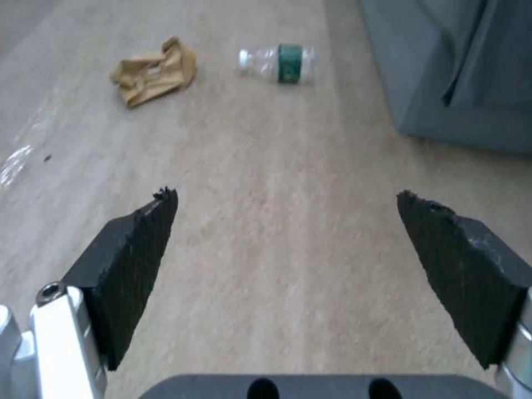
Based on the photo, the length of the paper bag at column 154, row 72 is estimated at 16.8 centimetres.
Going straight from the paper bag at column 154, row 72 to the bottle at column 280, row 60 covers 26.9 centimetres.
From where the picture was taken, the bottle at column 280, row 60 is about 60.4 centimetres away.
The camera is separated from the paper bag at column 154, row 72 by 55.3 centimetres.
